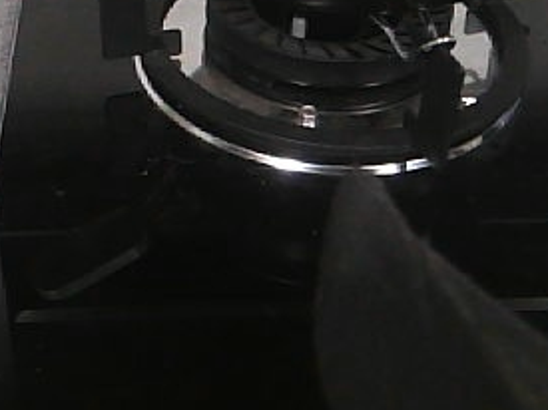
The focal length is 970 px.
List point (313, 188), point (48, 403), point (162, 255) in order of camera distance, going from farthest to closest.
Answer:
point (313, 188) > point (162, 255) > point (48, 403)

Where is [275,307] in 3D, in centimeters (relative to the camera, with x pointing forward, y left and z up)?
(35.3, 0.0, -3.5)

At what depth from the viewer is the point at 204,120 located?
1.338 ft

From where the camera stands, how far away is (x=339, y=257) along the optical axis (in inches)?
4.84

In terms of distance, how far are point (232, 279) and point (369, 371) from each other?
0.249 metres

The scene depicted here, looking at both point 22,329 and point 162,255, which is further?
point 162,255

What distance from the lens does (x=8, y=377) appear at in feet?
1.060

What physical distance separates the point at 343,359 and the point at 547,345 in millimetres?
31

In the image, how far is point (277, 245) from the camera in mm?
373

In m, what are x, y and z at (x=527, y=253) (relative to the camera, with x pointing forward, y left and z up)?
(0.381, -0.090, -0.016)

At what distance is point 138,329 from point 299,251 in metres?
0.069

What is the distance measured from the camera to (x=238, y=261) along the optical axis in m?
0.366

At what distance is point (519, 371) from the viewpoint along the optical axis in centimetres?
8.9

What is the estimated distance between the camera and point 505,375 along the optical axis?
88 mm

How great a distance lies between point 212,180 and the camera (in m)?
0.396

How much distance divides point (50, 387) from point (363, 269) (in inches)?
8.94

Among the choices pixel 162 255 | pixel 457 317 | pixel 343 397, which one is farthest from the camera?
pixel 162 255

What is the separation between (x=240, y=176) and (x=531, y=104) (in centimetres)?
13.8

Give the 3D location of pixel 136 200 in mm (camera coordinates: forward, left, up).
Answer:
(385, 54, 1)

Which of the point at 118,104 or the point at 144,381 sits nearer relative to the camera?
the point at 144,381

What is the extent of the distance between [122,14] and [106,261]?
4.50 inches

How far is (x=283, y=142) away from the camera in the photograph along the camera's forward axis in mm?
396

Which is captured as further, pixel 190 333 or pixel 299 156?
pixel 299 156
